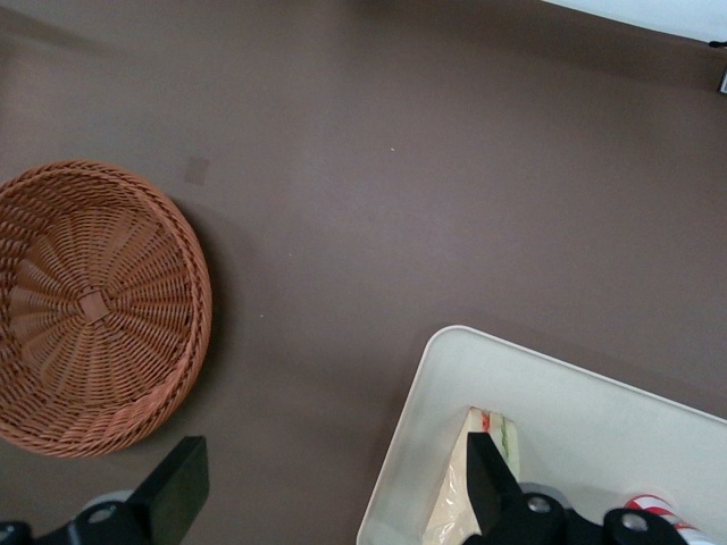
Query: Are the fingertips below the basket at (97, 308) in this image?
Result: Yes.
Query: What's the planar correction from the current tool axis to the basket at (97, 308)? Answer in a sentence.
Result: To line the gripper up with the basket at (97, 308) in its own frame, it should move 277mm to the left and 30mm down.
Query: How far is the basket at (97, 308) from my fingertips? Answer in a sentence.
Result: The basket at (97, 308) lies roughly 416mm from the fingertips.
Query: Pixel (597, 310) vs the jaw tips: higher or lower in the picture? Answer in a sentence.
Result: In the picture, pixel (597, 310) appears higher than the jaw tips.
